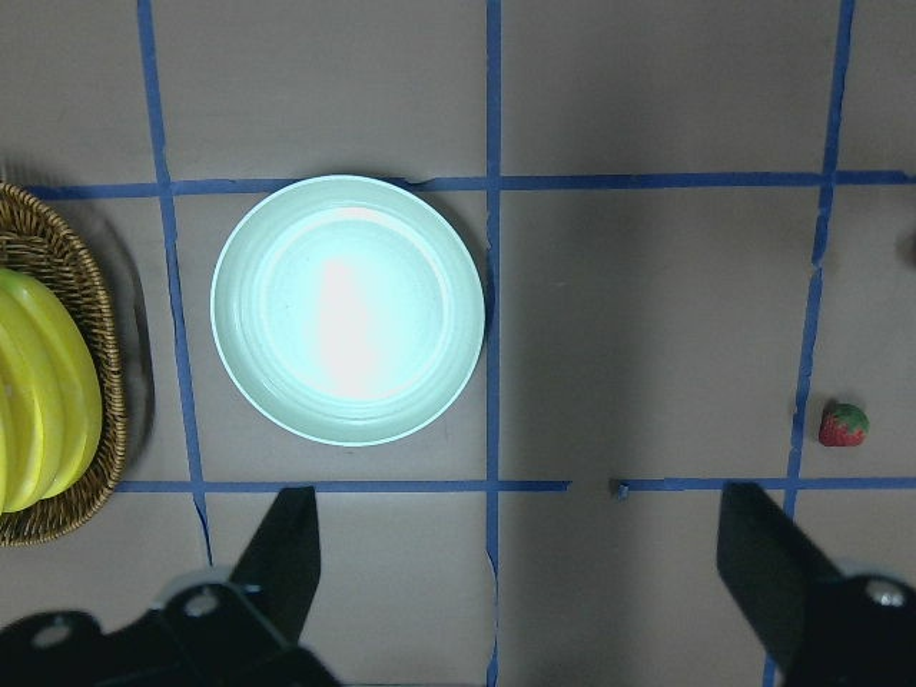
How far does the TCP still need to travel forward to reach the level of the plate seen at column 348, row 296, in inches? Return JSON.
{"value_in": 13.3}

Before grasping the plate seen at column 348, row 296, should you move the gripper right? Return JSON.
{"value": false}

